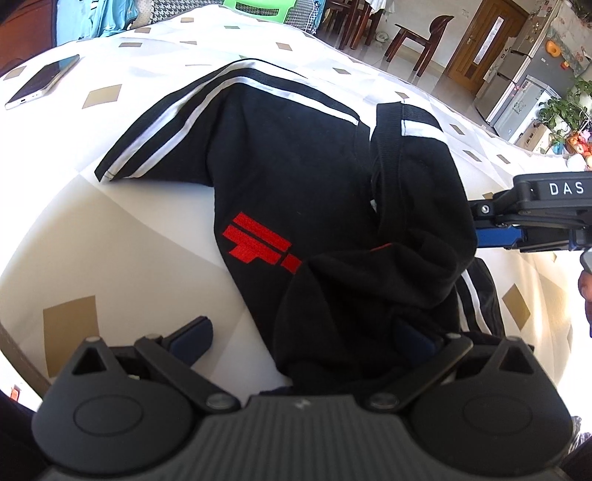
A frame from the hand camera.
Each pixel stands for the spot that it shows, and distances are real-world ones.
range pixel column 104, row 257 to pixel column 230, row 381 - 11.2 centimetres
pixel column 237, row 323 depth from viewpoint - 15.6 centimetres
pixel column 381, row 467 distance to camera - 3.9 centimetres
